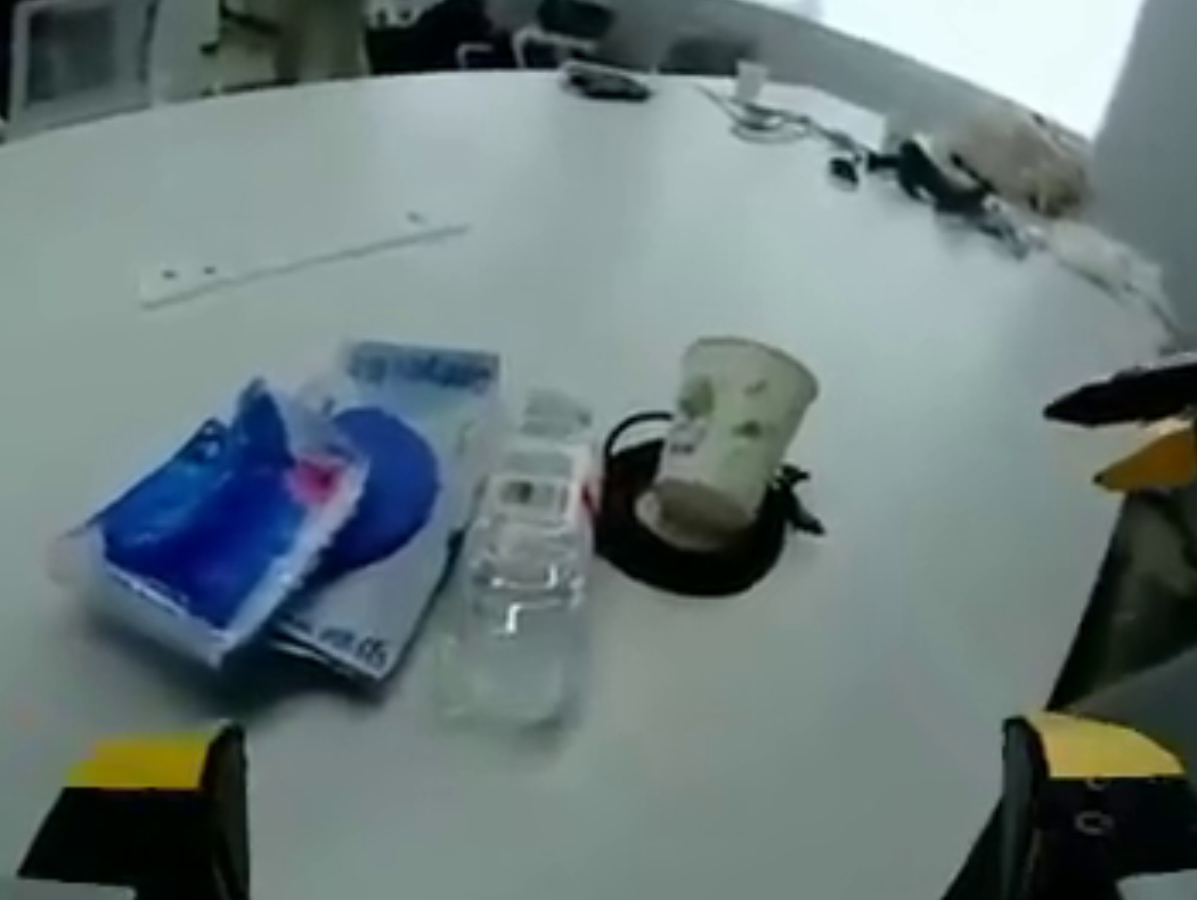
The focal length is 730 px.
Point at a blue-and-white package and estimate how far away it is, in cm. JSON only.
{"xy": [203, 549], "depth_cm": 24.5}
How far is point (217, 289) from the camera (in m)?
0.471
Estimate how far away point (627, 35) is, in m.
2.110
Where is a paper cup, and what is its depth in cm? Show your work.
Pixel: (743, 388)
Edges: (706, 531), (760, 343)
Apparent span = sqrt((760 - 706)^2 + (531 - 343)^2) = 196 px
Actual span: about 9.7 cm
Depth = focal length * actual span / apparent span = 730 * 9.7 / 196 = 36.1 cm
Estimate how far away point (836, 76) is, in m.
2.283
